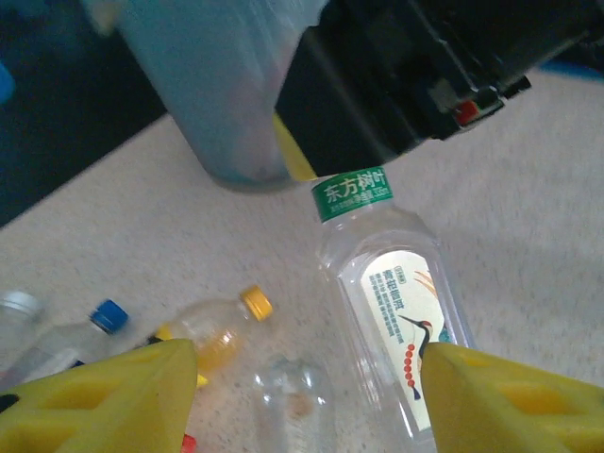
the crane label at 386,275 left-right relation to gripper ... right
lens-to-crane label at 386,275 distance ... 7 inches
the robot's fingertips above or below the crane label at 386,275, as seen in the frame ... below
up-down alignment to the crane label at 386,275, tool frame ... down: 1 inch
